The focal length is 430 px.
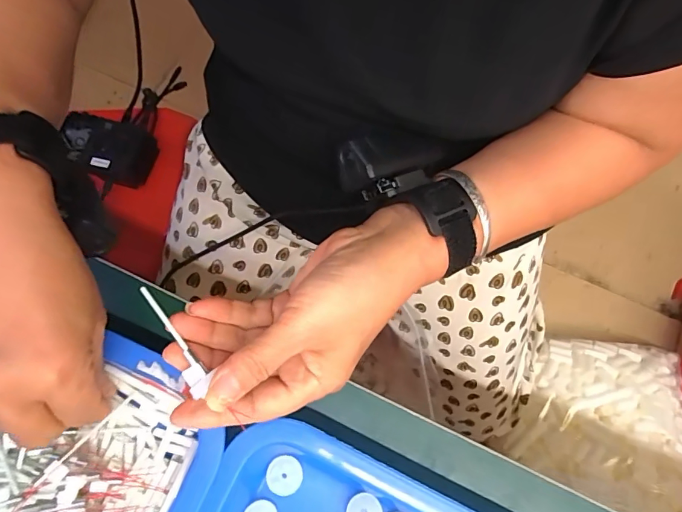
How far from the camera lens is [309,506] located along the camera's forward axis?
273 mm

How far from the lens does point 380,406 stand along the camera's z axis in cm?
28.6

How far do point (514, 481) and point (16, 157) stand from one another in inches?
13.47

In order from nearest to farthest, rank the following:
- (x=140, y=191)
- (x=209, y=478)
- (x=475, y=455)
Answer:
(x=209, y=478)
(x=475, y=455)
(x=140, y=191)

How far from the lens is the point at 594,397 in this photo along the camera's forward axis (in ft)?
2.59

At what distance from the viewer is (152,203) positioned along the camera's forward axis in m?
0.65

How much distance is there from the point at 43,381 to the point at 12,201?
8.7cm

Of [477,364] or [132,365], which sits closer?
[132,365]

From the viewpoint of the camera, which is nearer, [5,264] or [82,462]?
[5,264]

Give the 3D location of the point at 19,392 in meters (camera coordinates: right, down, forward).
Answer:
(-0.147, 0.062, 0.209)

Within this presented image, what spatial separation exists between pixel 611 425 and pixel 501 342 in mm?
425

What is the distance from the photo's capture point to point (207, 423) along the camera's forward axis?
0.24 meters

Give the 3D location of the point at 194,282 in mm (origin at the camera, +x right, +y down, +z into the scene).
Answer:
(-170, 30, 513)

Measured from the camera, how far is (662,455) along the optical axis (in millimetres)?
742

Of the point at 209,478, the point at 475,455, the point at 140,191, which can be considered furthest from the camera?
the point at 140,191

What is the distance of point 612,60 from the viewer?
22.7cm

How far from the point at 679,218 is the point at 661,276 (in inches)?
7.06

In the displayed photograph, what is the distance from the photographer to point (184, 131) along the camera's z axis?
2.204 ft

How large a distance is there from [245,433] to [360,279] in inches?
4.60

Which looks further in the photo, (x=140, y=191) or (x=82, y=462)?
(x=140, y=191)

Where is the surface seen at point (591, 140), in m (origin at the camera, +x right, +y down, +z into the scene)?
(0.162, -0.074, 0.267)

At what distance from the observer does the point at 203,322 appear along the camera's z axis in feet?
0.82
